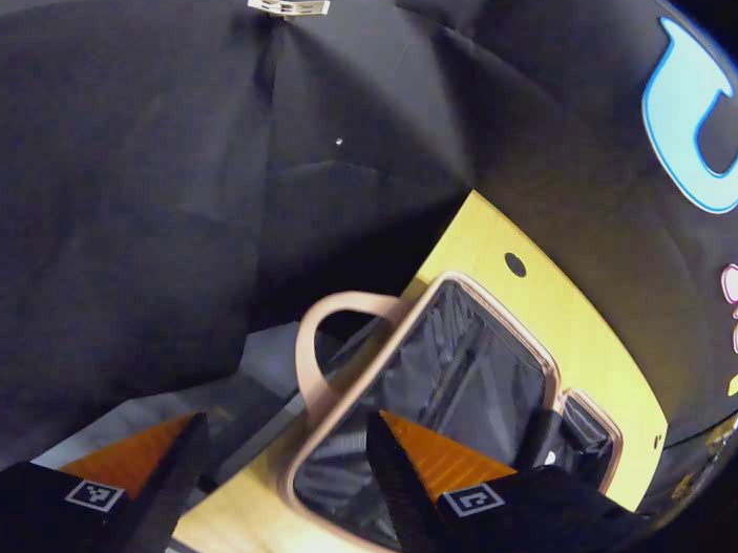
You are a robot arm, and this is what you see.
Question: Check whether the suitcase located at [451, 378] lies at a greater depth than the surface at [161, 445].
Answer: Yes

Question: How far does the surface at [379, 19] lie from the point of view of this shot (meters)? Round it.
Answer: 0.35 m

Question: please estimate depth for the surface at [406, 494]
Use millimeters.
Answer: 89 mm

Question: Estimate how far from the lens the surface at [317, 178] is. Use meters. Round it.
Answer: 0.58 m

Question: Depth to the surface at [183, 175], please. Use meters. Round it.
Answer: 0.35 m

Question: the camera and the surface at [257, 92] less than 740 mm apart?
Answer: Yes

